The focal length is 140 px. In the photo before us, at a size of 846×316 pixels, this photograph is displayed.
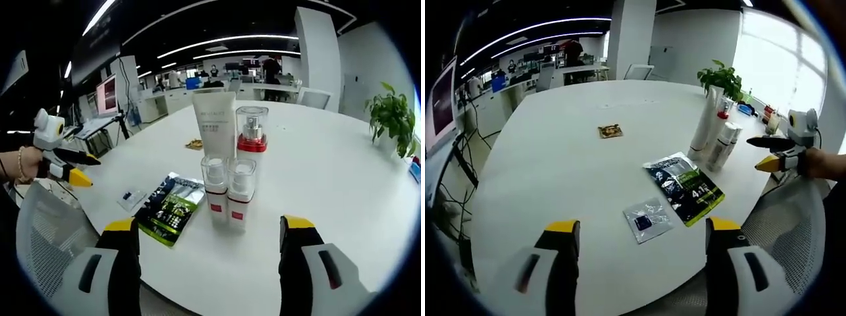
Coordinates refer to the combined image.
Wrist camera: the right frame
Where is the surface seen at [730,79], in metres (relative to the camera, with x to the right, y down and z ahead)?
(0.656, -0.553, 0.708)

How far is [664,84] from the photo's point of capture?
1091mm

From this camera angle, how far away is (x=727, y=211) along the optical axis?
0.743ft

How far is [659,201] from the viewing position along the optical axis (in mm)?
240

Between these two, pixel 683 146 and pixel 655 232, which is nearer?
pixel 655 232

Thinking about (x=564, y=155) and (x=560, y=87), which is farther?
(x=560, y=87)

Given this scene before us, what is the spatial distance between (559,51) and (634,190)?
5.141 meters

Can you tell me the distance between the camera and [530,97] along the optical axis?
26.07 inches

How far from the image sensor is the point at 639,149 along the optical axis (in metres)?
0.345

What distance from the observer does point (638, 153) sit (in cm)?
33.2

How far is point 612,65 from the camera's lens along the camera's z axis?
2.430 metres

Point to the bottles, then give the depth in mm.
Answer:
[714,131], 299 mm

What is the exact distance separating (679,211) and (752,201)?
211 millimetres

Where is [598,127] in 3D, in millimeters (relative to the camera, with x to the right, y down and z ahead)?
(-123, -91, 407)

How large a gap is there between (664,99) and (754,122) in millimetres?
787

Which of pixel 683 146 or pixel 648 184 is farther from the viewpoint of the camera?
pixel 683 146

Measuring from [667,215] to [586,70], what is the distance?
8.228 ft

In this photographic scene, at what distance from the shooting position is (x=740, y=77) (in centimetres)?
74.8
